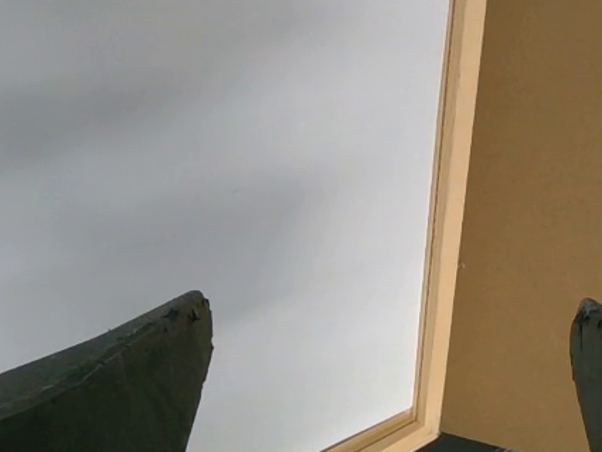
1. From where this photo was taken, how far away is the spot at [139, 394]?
12 centimetres.
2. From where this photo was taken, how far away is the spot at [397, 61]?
29 centimetres.
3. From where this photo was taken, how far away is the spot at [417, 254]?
34 centimetres.
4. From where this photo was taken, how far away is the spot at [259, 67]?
26 centimetres.
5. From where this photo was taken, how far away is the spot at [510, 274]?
34 centimetres.
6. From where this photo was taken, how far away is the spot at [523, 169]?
32 centimetres.
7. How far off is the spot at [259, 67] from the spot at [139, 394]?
17 centimetres.
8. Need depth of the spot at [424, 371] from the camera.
36 centimetres.
